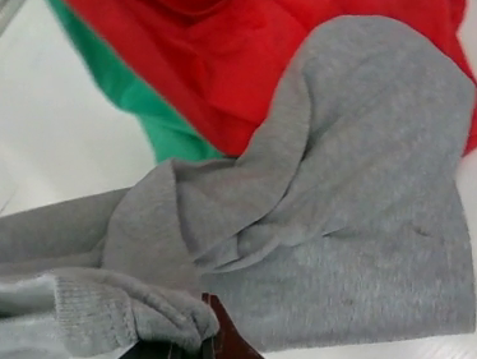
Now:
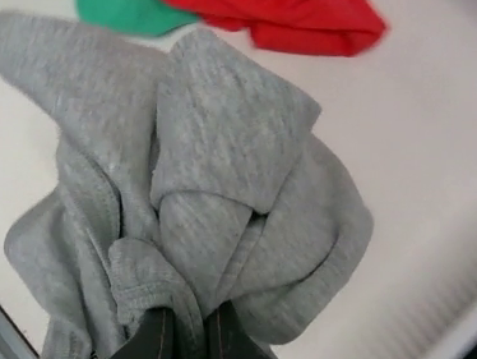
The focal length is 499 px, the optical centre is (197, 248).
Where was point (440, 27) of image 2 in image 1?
out of view
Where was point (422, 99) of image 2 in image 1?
out of view
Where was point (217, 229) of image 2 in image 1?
moved
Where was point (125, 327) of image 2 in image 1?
moved
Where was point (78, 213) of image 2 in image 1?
moved
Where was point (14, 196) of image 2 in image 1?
out of view
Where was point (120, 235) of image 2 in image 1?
moved
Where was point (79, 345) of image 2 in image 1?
moved
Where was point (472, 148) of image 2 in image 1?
out of view
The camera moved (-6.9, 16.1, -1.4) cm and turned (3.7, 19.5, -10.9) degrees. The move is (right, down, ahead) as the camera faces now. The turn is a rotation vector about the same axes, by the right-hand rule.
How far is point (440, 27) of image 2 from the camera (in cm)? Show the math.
In image 1: out of view, so can't triangulate
Depth by eye ≈ 47.9 cm
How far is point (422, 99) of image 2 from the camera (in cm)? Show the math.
In image 1: out of view, so can't triangulate
Depth by eye ≈ 45.9 cm
